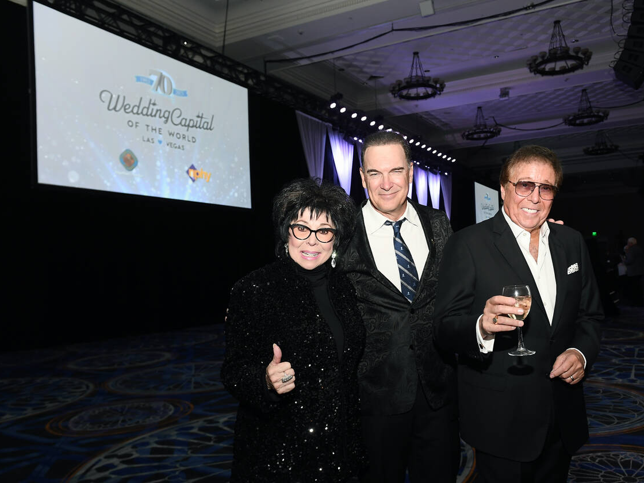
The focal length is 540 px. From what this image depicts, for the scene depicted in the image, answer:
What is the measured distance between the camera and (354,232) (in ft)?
6.04

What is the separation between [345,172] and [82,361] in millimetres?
6745

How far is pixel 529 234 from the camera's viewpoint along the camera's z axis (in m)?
1.69

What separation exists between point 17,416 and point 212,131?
4040 mm

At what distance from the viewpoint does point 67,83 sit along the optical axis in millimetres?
5249

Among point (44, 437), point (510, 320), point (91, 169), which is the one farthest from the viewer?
point (91, 169)

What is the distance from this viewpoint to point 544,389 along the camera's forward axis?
1.58 meters

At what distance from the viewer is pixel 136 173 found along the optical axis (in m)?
5.90

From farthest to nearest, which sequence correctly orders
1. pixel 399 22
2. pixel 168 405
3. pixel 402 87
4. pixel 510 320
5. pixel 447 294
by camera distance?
pixel 402 87
pixel 399 22
pixel 168 405
pixel 447 294
pixel 510 320

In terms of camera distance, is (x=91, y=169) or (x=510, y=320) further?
(x=91, y=169)

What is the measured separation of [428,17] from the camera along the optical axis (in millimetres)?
7638

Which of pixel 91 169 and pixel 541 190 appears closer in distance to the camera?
pixel 541 190

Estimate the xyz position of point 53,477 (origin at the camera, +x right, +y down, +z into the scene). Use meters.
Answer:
(-1.39, 1.23, 2.79)

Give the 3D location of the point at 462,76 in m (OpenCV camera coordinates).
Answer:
(2.83, -3.31, 10.78)

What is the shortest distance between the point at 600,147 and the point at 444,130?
13.7 feet

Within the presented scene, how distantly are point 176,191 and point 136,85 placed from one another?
1.24 m

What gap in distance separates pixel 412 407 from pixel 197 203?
520 centimetres

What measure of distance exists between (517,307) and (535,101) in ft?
40.6

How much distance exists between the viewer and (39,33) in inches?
197

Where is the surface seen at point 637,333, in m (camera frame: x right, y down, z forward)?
(4.11, 1.19, 6.95)

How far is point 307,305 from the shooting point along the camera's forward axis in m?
1.63

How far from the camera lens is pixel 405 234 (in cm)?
197

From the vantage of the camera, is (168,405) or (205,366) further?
(205,366)
